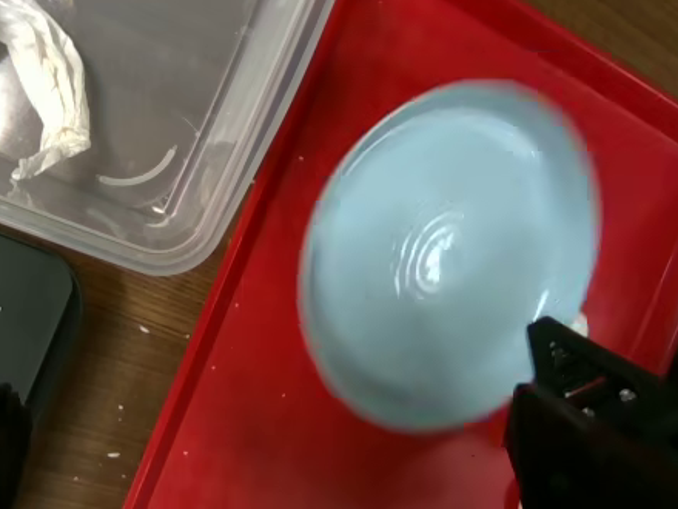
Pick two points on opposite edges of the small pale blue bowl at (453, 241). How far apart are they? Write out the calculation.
True size ~ 21.1 cm
Edge pixels: (342, 398), (553, 110)
Size in pixels = sqrt((553 - 342)**2 + (398 - 110)**2) = 357 px
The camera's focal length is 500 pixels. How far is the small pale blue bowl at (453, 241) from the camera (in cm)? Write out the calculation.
Depth = focal length * true size / size in pixels = 500 * 21.1 / 357 = 29.6 cm
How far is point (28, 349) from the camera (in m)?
0.243
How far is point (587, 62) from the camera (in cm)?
29.3
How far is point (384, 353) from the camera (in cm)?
28.7
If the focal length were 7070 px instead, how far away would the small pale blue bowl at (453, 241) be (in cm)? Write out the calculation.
Depth = focal length * true size / size in pixels = 7070 * 21.1 / 357 = 417.9 cm
